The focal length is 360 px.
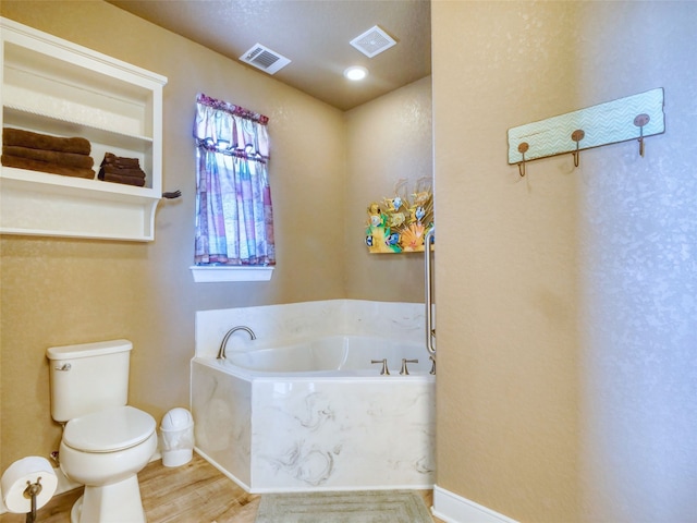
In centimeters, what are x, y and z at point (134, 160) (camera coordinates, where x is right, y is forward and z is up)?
(-119, 201, 56)

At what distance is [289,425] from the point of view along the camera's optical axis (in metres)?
1.83

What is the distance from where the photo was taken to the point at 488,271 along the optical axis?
154cm

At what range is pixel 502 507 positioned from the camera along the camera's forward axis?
1489mm

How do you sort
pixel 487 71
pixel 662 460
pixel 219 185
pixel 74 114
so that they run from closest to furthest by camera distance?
1. pixel 662 460
2. pixel 487 71
3. pixel 74 114
4. pixel 219 185

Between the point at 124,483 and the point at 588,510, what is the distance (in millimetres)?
1837

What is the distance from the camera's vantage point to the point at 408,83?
113 inches

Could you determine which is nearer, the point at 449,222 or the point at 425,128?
the point at 449,222

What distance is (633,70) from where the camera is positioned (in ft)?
4.00

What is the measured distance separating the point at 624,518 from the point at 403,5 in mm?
2516

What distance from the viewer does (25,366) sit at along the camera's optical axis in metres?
1.75

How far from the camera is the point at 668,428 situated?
3.79 feet

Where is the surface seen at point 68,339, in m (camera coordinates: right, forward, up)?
(-1.45, 1.87, -0.40)

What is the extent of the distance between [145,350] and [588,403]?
2.21 metres

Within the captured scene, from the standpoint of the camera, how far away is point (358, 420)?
184 centimetres

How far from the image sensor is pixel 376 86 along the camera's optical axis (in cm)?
292

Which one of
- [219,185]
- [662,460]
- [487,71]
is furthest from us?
[219,185]

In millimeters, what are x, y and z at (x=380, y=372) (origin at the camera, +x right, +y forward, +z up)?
(176, 1983, -604)

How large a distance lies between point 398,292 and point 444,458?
55.9 inches

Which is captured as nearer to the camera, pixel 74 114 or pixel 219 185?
pixel 74 114

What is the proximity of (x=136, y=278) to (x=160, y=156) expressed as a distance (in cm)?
72

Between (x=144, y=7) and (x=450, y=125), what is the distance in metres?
1.86

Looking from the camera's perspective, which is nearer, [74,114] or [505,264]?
[505,264]
